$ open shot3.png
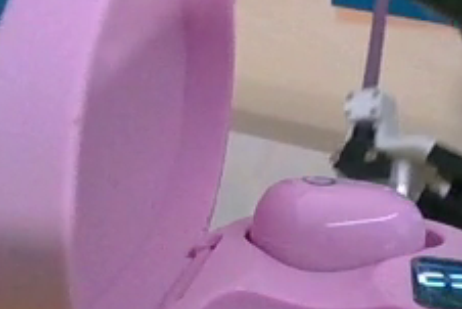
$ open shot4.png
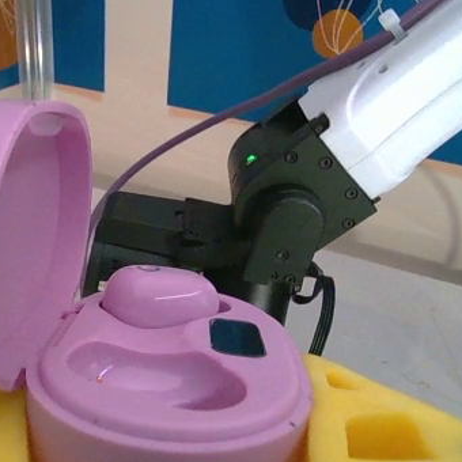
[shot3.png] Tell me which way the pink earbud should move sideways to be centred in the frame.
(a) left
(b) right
a
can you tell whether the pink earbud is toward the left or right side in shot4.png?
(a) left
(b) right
a
